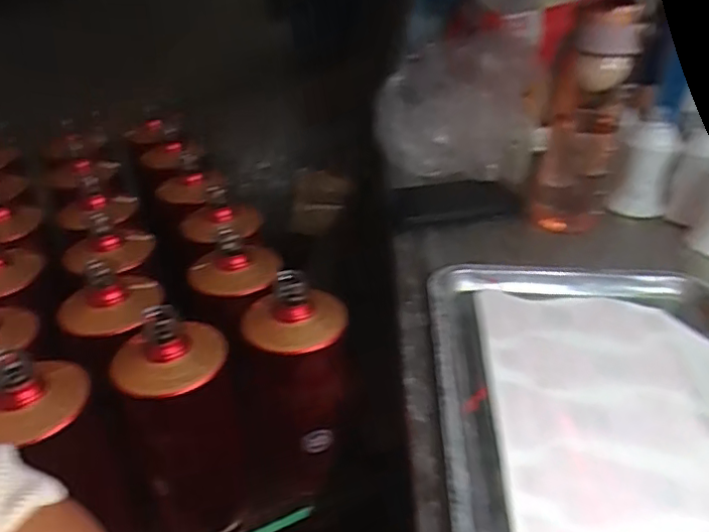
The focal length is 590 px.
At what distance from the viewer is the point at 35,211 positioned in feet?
2.12

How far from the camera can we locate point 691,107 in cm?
64.9

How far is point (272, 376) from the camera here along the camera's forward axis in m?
0.43

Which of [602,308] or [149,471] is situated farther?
[602,308]

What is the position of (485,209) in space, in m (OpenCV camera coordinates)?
(0.146, -0.063, 0.656)

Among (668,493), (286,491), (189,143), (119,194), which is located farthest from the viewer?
(189,143)

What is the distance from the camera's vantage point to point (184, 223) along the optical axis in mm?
604

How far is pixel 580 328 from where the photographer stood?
0.51 metres

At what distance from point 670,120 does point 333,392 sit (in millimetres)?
501

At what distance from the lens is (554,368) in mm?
468

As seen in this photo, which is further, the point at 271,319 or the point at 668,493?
the point at 271,319

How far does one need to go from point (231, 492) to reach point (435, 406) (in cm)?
19.2

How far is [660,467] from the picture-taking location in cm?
38.9

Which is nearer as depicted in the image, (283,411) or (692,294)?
(283,411)

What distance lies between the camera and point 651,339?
494 millimetres

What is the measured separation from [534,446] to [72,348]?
34.7 centimetres

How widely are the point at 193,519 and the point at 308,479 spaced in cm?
9.8

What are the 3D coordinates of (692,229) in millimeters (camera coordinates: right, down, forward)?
(367, -40, 641)

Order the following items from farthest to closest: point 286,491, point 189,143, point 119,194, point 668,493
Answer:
point 189,143 > point 119,194 > point 286,491 > point 668,493

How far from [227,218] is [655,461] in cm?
41.7

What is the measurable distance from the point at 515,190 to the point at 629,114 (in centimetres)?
15.4

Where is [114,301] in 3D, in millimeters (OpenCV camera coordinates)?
(-193, 29, 474)

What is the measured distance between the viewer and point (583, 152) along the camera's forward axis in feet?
1.99
